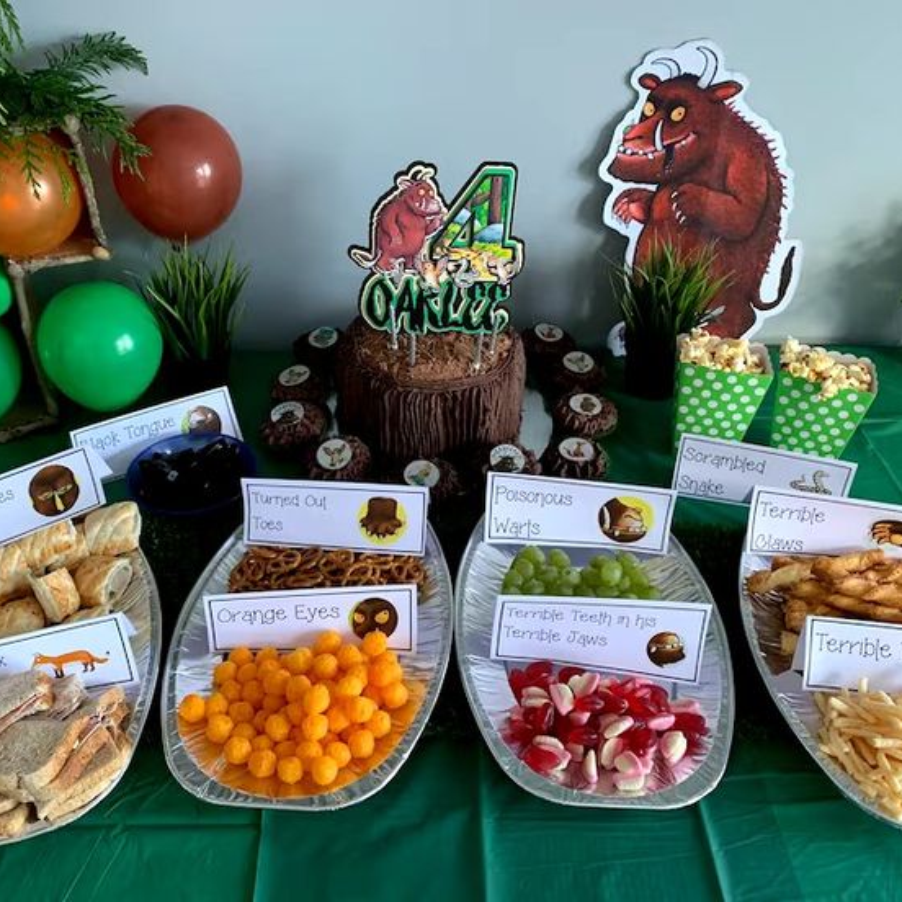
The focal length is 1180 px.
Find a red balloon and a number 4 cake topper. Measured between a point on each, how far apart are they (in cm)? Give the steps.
Red balloon: pixel (182, 174), depth ≈ 111.3 cm
Number 4 cake topper: pixel (442, 254), depth ≈ 110.7 cm
Gap across the image ≈ 25.8 cm
Depth gap = 111.3 - 110.7 = 0.6 cm
Distance = sqrt(gap across the image^2 + depth gap^2) = sqrt(25.8^2 + 0.6^2) = 25.8 cm
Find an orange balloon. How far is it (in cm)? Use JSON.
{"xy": [8, 196], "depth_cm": 103.1}
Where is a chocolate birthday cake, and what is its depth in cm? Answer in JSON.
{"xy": [430, 391], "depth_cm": 113.2}
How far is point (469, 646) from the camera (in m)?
0.995
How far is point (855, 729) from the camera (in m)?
0.917
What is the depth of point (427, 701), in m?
0.948
